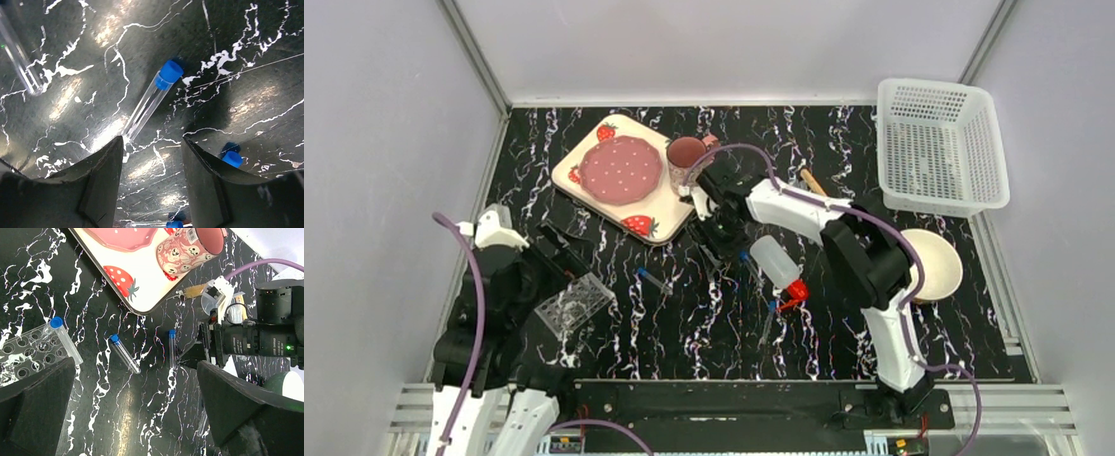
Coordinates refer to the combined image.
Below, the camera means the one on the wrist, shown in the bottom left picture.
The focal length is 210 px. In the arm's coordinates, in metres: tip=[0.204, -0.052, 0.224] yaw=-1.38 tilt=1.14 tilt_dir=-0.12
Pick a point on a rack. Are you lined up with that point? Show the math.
Rack: pixel (10, 363)
Going straight down, the gripper lands at: (62, 368)
Error right in the picture ~ -0.071 m
Error up in the picture ~ 0.005 m
Picture right, in the arm's axes = (cos(yaw), sin(yaw)) = (cos(-1.38), sin(-1.38)) = (0.190, -0.982)
Picture up, in the arm's axes = (-sin(yaw), cos(yaw)) = (0.982, 0.190)
Move = error right * picture right + error up * picture up = -0.071 * (0.190, -0.982) + 0.005 * (0.982, 0.190) = (-0.009, 0.071) m
New position = tip + move = (0.204, -0.052) + (-0.009, 0.071) = (0.195, 0.019) m
Length of the move = sqrt((-0.009)**2 + 0.071**2) = 0.072 m
Lined up (within 0.02 m)? 0.072 >= 0.02, so no
